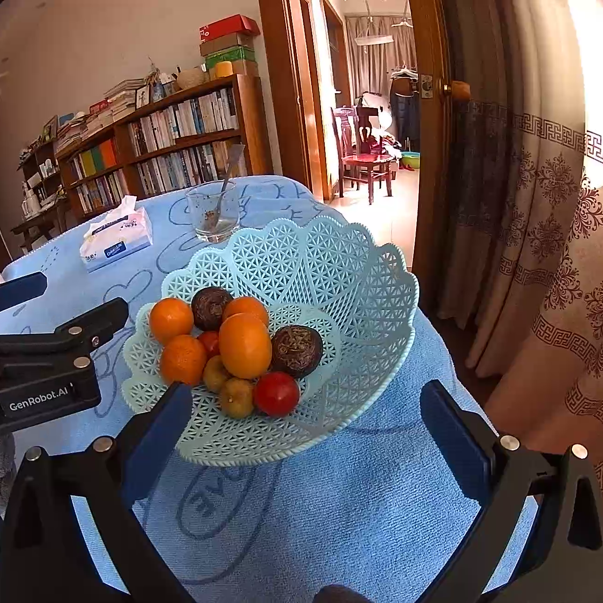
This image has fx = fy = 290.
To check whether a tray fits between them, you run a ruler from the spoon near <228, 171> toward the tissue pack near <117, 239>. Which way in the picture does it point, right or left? left
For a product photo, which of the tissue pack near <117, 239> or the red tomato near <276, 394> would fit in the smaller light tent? the red tomato
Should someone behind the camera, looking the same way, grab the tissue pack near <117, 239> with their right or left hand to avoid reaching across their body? left
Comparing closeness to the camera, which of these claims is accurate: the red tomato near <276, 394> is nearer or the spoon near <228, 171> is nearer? the red tomato is nearer
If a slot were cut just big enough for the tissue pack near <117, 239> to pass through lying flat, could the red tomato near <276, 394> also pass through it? yes
